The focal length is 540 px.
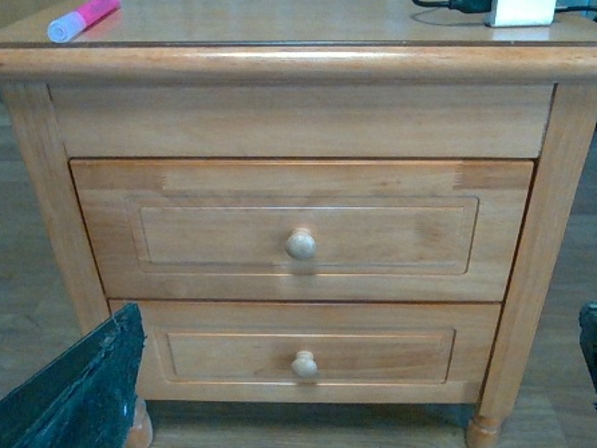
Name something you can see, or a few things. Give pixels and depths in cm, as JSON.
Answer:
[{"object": "nightstand", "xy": [280, 119], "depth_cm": 40.3}, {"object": "drawer", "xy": [213, 233], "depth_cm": 46.4}]

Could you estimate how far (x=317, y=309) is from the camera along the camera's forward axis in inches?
20.14

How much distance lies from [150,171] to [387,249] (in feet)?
0.691

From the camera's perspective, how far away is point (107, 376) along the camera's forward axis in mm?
85

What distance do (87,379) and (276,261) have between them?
0.400 m

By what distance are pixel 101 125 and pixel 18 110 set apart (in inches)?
2.51

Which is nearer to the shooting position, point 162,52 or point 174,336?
point 162,52

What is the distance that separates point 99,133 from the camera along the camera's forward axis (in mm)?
416

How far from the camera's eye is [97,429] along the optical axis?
0.272 ft

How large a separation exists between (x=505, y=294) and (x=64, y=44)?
0.429 m

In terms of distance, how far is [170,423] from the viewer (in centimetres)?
69.8

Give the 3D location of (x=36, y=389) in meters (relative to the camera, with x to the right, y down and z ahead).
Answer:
(-0.036, 0.023, 0.076)

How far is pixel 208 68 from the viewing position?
0.373 m

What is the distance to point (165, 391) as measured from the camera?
0.590m

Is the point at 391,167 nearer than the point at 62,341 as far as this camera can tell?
Yes

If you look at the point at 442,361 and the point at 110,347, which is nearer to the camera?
the point at 110,347

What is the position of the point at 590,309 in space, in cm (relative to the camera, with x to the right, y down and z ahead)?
(5.4, 1.6, 9.7)

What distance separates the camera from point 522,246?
18.24 inches
